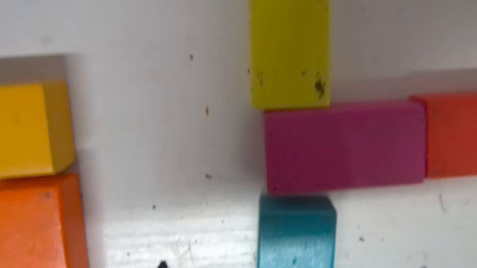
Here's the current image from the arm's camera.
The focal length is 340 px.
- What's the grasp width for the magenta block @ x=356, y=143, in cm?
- About 2.9 centimeters.
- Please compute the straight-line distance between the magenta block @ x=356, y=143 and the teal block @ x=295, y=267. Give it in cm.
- Approximately 4.8 centimeters.
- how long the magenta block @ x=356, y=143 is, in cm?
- I'd say 5.9 centimeters.
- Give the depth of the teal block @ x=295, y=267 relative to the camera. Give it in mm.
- 127 millimeters from the camera.
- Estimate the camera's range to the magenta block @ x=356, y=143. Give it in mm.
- Estimated at 125 millimeters.
